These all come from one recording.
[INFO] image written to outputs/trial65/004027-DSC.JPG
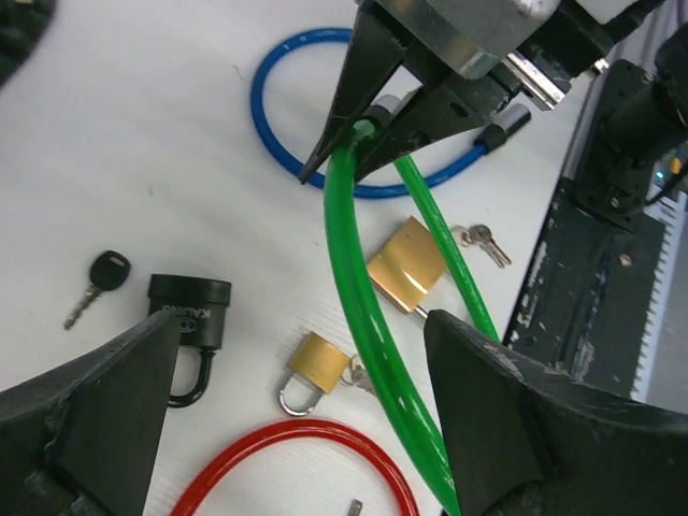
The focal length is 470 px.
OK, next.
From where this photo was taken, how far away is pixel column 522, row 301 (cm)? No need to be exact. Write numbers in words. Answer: forty-one centimetres
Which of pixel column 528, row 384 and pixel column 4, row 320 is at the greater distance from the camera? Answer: pixel column 4, row 320
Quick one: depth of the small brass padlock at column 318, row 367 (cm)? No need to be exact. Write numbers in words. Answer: thirty-three centimetres
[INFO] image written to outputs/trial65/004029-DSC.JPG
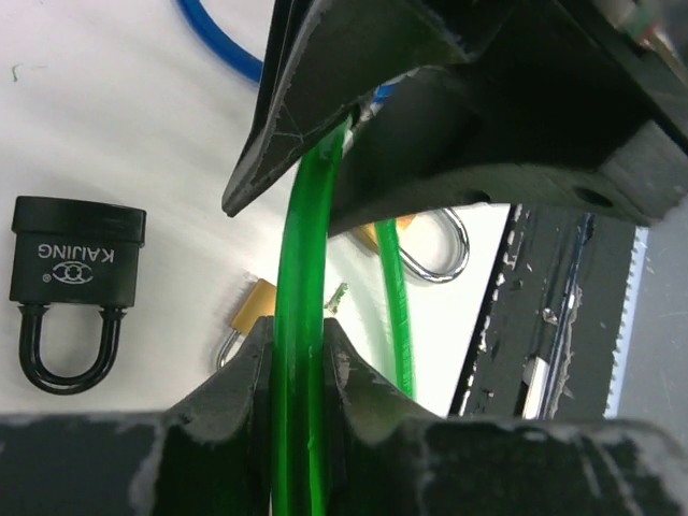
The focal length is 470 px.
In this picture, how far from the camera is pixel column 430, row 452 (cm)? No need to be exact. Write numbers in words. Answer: three centimetres
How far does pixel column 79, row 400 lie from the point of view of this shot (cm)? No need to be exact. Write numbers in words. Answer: twenty-one centimetres
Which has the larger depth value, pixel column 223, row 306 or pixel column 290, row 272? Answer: pixel column 223, row 306
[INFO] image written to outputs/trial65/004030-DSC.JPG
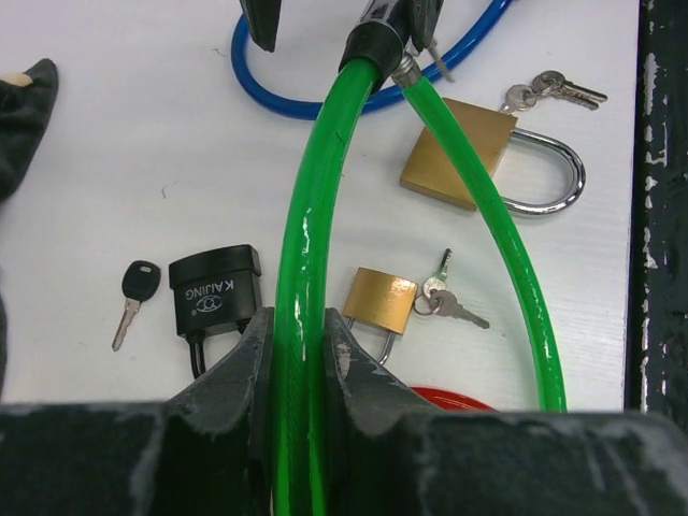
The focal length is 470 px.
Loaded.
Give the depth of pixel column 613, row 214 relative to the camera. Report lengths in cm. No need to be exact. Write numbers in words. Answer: twenty-eight centimetres
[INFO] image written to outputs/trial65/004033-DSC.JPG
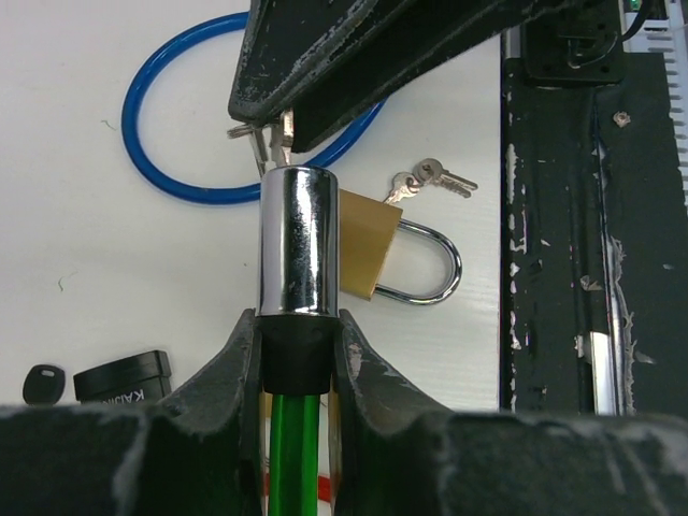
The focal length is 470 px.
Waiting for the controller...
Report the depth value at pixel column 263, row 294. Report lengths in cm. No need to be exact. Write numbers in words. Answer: twelve centimetres
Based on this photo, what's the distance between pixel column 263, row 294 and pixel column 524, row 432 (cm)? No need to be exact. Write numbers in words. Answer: nine centimetres
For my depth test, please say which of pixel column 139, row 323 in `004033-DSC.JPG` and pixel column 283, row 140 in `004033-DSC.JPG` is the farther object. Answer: pixel column 139, row 323 in `004033-DSC.JPG`
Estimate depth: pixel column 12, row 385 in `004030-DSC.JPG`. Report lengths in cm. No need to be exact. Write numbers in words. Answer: thirty centimetres
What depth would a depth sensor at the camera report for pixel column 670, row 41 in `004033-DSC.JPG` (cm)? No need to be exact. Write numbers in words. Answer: thirty-seven centimetres
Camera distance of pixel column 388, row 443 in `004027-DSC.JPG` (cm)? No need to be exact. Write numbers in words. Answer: thirty-four centimetres
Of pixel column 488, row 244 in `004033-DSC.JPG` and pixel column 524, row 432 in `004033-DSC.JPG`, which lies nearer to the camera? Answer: pixel column 524, row 432 in `004033-DSC.JPG`
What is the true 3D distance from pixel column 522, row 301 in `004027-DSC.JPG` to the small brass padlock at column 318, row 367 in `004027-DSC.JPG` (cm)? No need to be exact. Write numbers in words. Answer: nineteen centimetres
